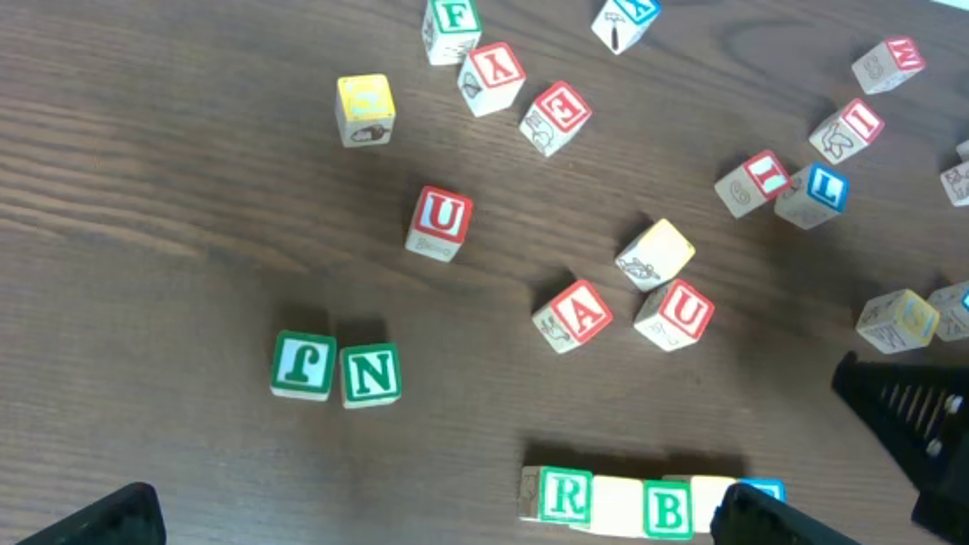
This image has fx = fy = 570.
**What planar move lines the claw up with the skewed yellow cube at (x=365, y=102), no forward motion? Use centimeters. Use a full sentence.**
The lateral and vertical move bringing the gripper in line with the skewed yellow cube at (x=365, y=102) is 4.0 cm to the left and 3.7 cm up.

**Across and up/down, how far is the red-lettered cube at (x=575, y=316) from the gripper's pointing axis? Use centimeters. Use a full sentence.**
The sideways and vertical offset from the gripper's axis to the red-lettered cube at (x=575, y=316) is 8.3 cm to the right and 7.3 cm down.

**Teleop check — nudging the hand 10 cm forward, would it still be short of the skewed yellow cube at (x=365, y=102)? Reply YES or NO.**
YES

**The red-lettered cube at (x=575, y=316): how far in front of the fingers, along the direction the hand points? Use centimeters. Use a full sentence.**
The approach-axis offset between the TCP and the red-lettered cube at (x=575, y=316) is 22.7 cm.

